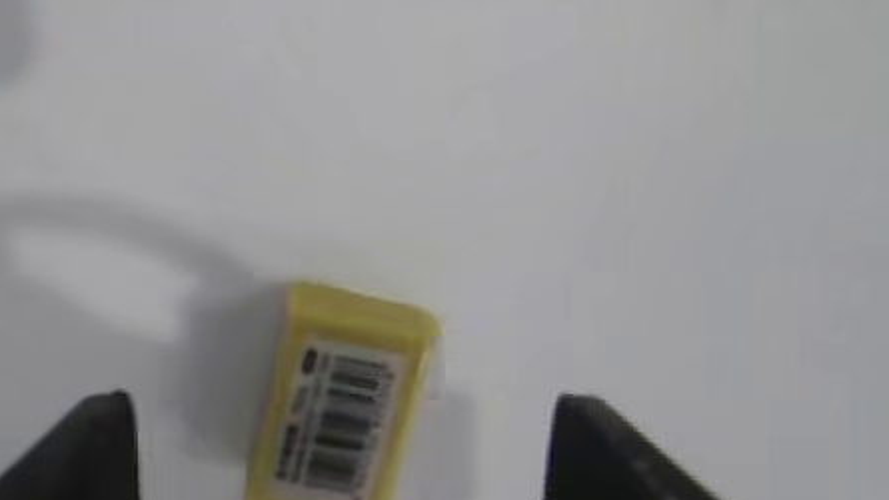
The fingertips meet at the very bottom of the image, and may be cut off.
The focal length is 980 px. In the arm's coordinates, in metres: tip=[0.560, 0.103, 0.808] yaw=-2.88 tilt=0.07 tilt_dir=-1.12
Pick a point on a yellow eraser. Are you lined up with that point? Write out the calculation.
Yellow eraser: at (338, 405)
Going straight down, the gripper lands at: (339, 407)
Gap right in the picture ≈ -0.001 m
Gap up in the picture ≈ 0.001 m
Picture right, in the arm's axes = (cos(yaw), sin(yaw)) = (cos(-2.88), sin(-2.88)) = (-0.966, -0.259)
Picture up, in the arm's axes = (-sin(yaw), cos(yaw)) = (0.259, -0.966)
Move = gap right · picture right + gap up · picture up = -0.001 · (-0.966, -0.259) + 0.001 · (0.259, -0.966) = (0.001, -0.001) m
Target = tip + move = (0.560, 0.103) + (0.001, -0.001) = (0.561, 0.102) m
Length of the move = √(0.001² + (-0.001)²) = 0.001 m
Lined up (within 0.02 m)? 0.001 < 0.02, so yes
